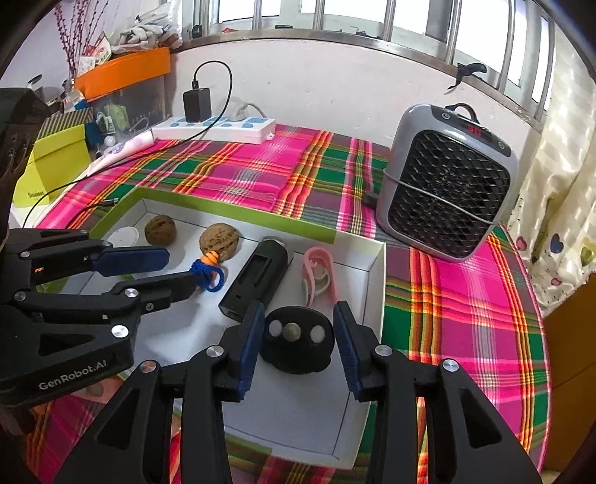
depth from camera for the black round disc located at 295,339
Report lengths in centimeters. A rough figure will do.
Roughly 12 centimeters.

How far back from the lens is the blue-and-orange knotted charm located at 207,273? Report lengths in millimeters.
Roughly 149 millimeters.

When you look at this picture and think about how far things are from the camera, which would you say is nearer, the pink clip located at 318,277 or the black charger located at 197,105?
The pink clip.

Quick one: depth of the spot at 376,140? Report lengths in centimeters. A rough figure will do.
Roughly 44 centimeters.

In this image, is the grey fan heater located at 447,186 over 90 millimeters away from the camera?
Yes.

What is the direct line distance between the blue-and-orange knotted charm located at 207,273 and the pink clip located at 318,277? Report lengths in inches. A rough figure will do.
Roughly 3 inches.

